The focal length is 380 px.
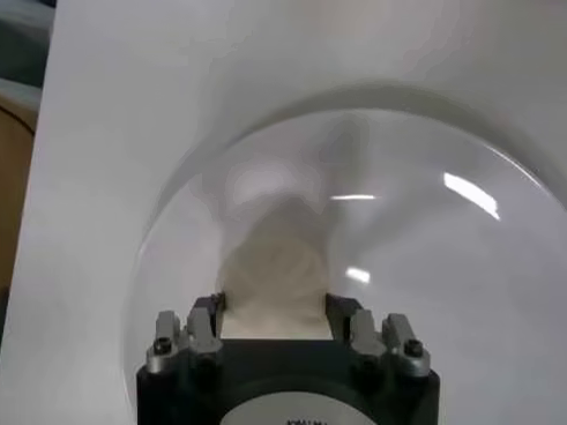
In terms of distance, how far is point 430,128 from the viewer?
239 mm

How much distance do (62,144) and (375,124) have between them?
228 millimetres

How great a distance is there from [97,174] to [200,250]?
10.1 centimetres

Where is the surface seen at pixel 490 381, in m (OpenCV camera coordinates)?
(0.142, 0.117, 0.270)

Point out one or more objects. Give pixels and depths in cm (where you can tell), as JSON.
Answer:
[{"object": "baozi", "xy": [276, 271]}, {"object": "plate", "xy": [448, 300], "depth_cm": 26.7}]

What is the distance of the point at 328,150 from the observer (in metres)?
0.25

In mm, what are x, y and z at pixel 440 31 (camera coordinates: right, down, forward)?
(104, -121, 259)

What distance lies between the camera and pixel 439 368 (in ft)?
0.89

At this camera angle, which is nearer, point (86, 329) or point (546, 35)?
point (546, 35)

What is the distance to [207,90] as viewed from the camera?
0.879ft

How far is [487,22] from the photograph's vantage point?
25.8cm

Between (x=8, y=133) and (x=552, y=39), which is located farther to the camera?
(x=8, y=133)

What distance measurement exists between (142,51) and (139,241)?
0.14 metres

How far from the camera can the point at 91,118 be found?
273mm

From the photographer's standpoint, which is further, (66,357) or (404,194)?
(66,357)

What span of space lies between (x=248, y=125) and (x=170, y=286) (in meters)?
0.13

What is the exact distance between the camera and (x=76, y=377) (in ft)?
0.95

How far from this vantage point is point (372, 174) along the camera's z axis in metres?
0.25
